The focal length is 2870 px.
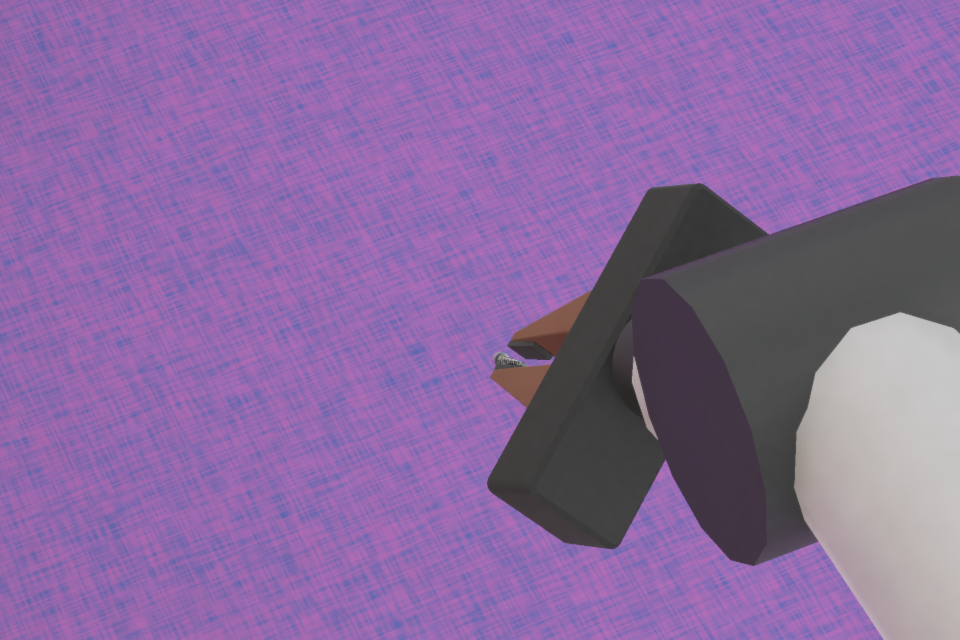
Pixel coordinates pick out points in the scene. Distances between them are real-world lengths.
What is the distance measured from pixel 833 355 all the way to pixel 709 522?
8.7cm

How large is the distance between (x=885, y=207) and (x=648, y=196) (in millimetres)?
160

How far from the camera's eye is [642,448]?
3.287 feet

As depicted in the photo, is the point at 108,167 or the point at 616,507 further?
the point at 108,167

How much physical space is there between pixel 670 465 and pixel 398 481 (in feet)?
4.186

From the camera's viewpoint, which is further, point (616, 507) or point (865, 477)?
point (616, 507)

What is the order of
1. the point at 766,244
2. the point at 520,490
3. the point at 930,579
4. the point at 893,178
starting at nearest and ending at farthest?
the point at 930,579
the point at 766,244
the point at 520,490
the point at 893,178

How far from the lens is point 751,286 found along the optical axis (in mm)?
864

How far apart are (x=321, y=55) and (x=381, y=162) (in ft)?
0.426

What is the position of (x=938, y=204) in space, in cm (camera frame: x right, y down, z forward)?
(14.2, -3.6, 88.8)

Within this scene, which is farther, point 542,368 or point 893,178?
point 893,178

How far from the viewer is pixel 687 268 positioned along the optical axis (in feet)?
2.901

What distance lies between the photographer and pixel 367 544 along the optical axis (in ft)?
7.109

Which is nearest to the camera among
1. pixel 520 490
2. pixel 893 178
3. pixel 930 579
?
pixel 930 579

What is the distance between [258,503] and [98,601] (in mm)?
144

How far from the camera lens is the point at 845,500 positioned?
819 millimetres

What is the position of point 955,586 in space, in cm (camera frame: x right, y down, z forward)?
(12.7, 7.1, 76.4)

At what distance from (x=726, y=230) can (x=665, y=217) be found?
0.022m

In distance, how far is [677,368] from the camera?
35.14 inches

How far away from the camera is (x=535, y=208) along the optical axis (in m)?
2.360

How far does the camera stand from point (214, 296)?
230.5cm

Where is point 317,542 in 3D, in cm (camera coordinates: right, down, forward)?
(-12.3, 16.8, 216.8)

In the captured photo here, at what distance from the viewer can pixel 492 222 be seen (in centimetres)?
235.1
